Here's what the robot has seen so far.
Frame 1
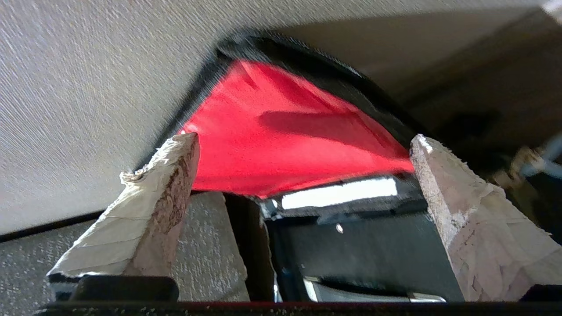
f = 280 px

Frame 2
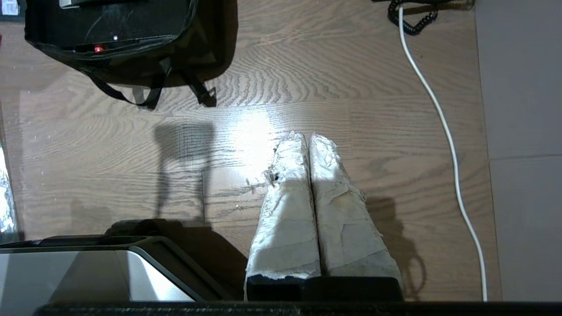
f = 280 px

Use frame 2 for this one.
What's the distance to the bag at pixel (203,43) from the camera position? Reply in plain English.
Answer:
The bag at pixel (203,43) lies at roughly 50.7 cm from the camera.
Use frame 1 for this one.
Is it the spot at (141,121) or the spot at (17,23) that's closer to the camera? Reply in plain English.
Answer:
Out of the spot at (141,121) and the spot at (17,23), closest to the camera is the spot at (17,23).
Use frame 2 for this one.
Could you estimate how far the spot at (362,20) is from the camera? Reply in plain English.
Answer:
Measured from the camera, the spot at (362,20) is 60.0 cm away.
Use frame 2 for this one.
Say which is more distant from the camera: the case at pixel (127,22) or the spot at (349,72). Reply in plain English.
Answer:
Between the spot at (349,72) and the case at pixel (127,22), the one that lies farther from the camera is the spot at (349,72).
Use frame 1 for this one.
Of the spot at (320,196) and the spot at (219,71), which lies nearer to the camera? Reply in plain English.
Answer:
In the depth comparison of the spot at (320,196) and the spot at (219,71), the closer one is the spot at (219,71).
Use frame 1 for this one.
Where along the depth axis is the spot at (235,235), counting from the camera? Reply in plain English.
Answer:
Relative to the camera, the spot at (235,235) sits at a depth of 70.8 cm.
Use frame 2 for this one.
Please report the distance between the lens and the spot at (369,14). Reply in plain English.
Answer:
The scene depth at the spot at (369,14) is 59.9 cm.
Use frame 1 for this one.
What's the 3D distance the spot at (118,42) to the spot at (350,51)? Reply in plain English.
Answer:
The distance from the spot at (118,42) to the spot at (350,51) is 11.9 cm.
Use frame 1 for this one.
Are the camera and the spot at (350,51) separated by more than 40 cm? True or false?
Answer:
False
